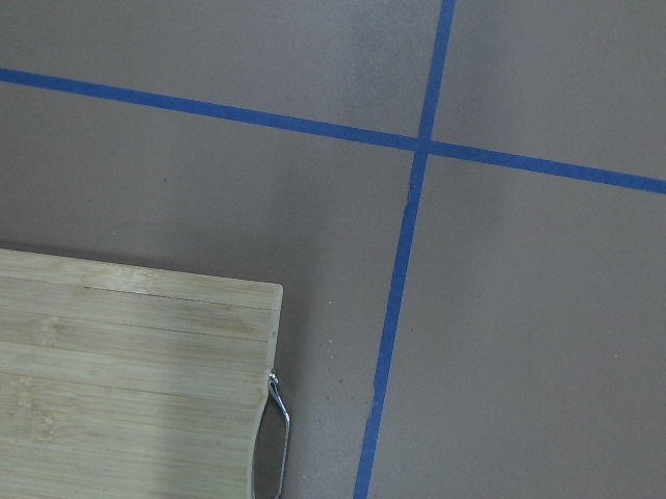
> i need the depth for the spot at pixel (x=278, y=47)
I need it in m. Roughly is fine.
~0.37 m
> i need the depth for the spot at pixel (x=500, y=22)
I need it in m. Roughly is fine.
~0.37 m
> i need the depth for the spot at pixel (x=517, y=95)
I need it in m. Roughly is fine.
~0.37 m
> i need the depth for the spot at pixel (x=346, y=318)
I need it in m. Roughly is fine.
~0.36 m
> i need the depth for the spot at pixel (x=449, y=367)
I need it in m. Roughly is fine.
~0.36 m
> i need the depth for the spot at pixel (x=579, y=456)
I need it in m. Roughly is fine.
~0.36 m
